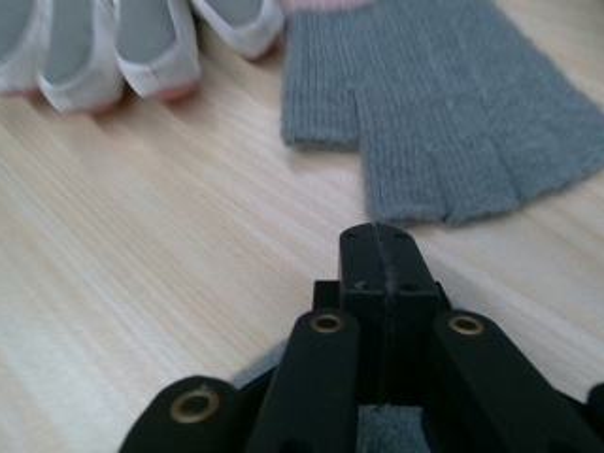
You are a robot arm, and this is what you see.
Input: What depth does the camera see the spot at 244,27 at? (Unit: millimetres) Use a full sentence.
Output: The distance between the lens and the spot at 244,27 is 150 mm.
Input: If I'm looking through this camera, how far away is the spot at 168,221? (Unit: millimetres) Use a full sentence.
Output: The spot at 168,221 has a depth from the camera of 150 mm.
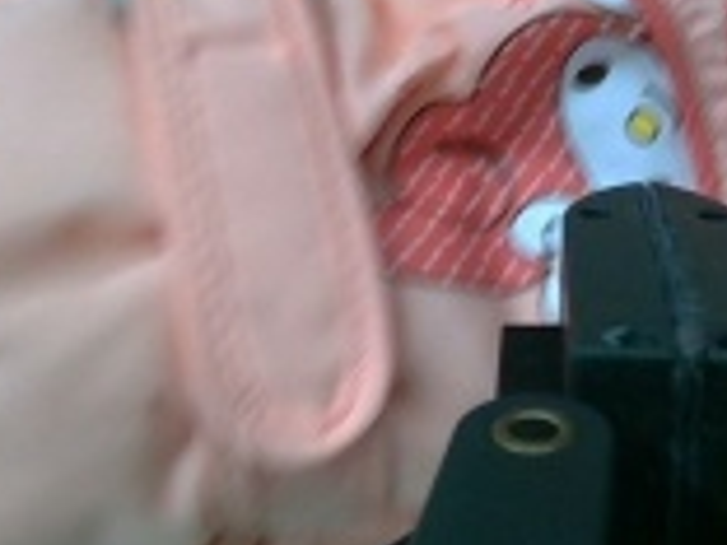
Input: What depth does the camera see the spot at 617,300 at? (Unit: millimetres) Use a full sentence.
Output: The distance between the lens and the spot at 617,300 is 80 mm.
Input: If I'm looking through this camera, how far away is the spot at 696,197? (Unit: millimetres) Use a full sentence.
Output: The spot at 696,197 has a depth from the camera of 105 mm.
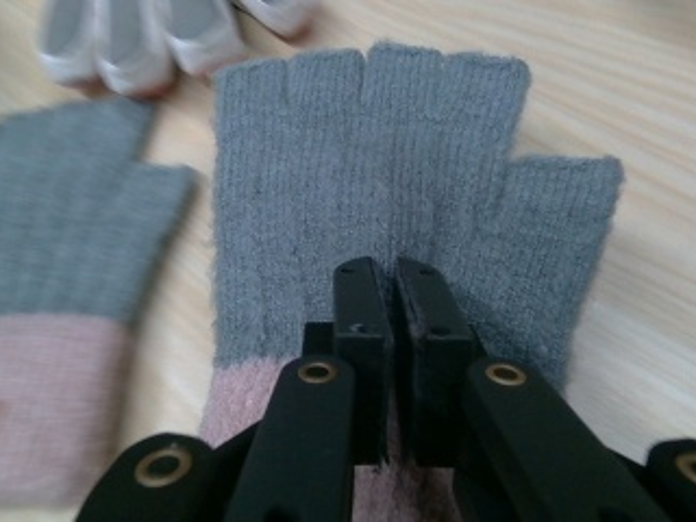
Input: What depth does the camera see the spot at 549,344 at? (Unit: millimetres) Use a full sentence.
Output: The distance between the lens and the spot at 549,344 is 107 mm.
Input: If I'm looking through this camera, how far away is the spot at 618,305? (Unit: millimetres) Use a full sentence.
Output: The spot at 618,305 has a depth from the camera of 143 mm.
